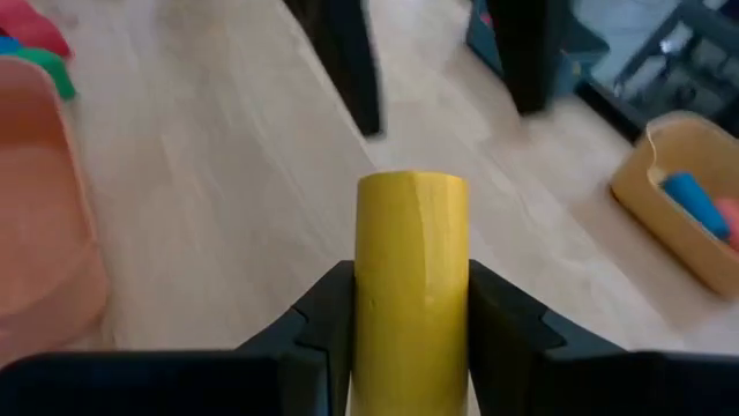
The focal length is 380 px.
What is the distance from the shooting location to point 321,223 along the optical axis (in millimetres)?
254

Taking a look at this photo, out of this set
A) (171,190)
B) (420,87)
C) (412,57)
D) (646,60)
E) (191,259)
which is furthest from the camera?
(646,60)

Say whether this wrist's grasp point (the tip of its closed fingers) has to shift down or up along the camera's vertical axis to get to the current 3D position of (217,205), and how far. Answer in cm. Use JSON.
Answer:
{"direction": "up", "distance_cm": 2.1}

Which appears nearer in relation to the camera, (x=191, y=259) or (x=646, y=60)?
(x=191, y=259)

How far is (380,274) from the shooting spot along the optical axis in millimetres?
89

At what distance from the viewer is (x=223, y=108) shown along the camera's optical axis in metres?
0.297

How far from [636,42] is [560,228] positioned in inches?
132.10

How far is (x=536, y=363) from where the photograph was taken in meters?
0.063

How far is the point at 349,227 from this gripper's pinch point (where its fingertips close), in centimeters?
15.1

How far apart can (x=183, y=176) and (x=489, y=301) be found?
23.2 centimetres

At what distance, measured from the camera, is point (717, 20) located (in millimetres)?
1938

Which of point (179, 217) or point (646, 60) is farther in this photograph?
point (646, 60)

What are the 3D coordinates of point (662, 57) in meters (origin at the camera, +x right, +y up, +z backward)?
(1.810, 0.950, -2.333)

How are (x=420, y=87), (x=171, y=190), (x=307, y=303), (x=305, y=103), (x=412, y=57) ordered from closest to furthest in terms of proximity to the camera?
1. (x=307, y=303)
2. (x=171, y=190)
3. (x=305, y=103)
4. (x=420, y=87)
5. (x=412, y=57)

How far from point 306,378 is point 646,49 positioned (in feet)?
9.355

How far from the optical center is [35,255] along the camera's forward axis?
197 millimetres

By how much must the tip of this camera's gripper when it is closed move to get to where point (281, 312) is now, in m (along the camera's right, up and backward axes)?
(-0.062, -0.040, -0.102)

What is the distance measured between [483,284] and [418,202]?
2.4 centimetres

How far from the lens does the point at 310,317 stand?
71mm

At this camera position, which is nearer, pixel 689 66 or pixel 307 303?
pixel 307 303

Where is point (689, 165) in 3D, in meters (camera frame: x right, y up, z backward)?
(0.304, 0.041, -0.358)

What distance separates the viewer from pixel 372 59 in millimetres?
99

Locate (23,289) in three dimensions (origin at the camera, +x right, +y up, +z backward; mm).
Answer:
(-175, -40, -186)

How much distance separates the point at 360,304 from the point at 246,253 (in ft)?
0.509

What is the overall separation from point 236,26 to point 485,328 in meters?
0.388

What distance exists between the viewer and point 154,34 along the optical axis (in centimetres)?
33.3

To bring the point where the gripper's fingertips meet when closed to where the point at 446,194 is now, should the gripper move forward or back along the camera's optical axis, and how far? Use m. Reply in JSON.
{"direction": "back", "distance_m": 0.017}
